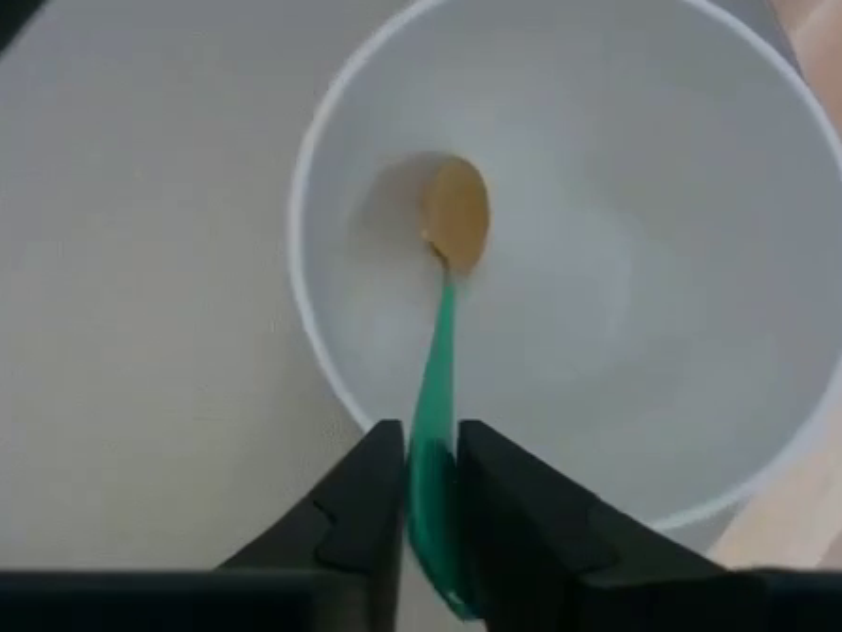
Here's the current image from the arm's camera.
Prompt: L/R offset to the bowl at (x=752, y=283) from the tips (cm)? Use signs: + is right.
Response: 10.6

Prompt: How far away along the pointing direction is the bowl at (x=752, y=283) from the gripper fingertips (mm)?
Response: 88

